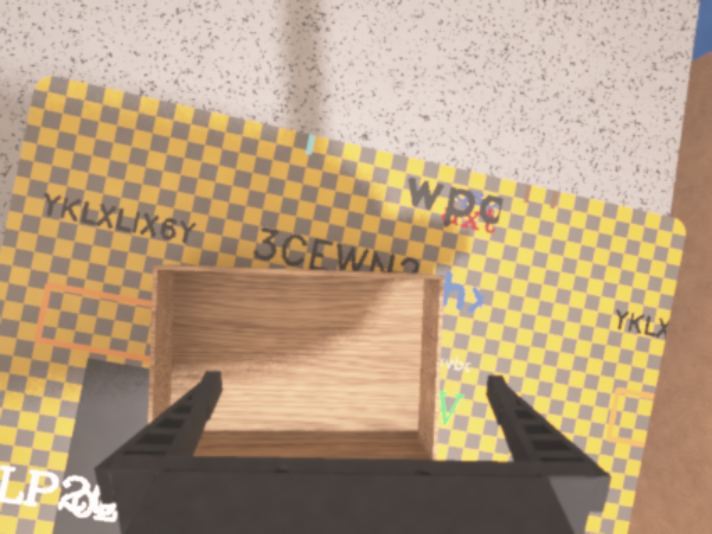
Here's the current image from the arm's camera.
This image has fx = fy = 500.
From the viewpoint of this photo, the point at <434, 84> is 344 mm away.
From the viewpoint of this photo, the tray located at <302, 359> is 333 mm away.
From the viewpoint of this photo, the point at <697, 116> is 695 mm away.
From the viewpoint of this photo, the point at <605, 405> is 361 mm away.
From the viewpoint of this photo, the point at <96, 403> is 322 mm away.
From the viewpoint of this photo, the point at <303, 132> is 335 mm away.
